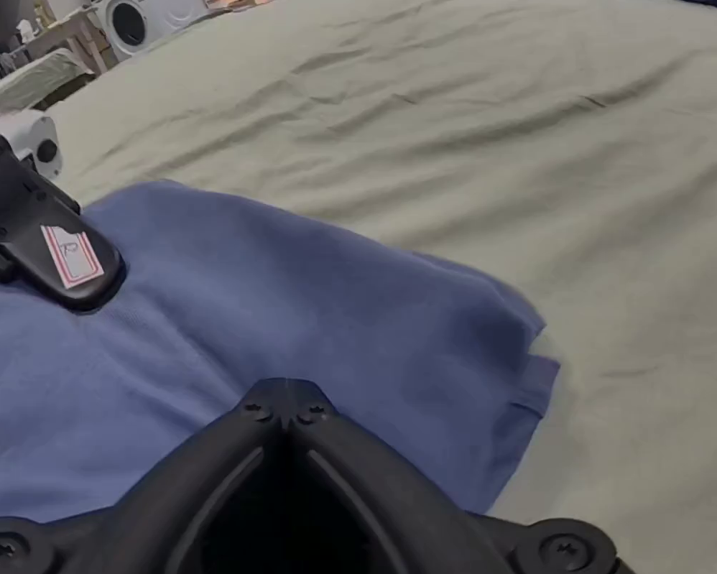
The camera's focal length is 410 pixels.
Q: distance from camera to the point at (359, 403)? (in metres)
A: 0.115
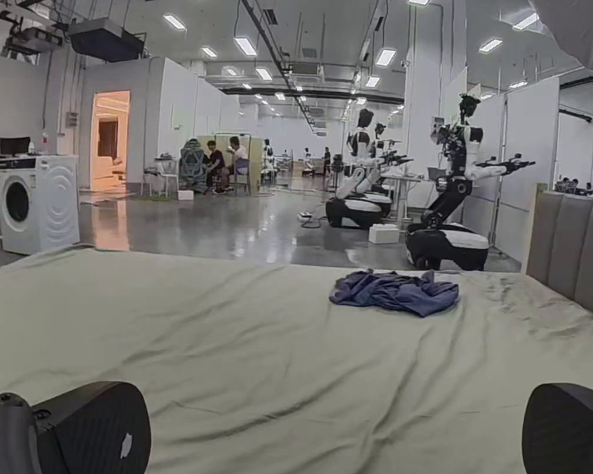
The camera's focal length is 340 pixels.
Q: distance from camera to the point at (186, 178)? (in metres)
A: 6.688
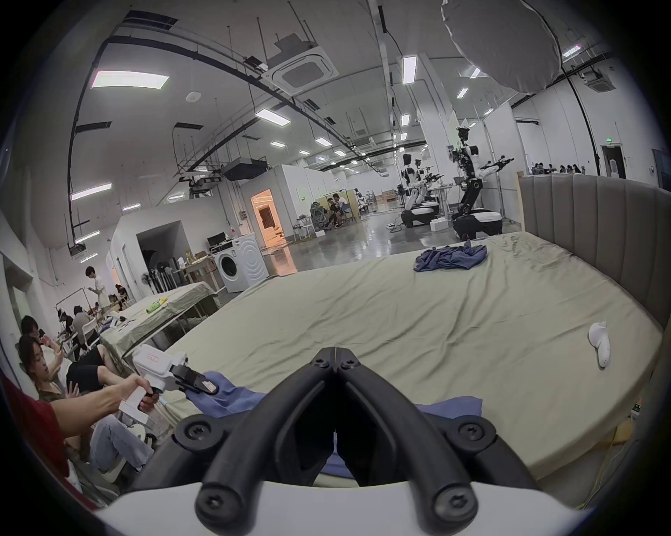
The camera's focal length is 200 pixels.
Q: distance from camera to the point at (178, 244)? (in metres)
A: 5.809
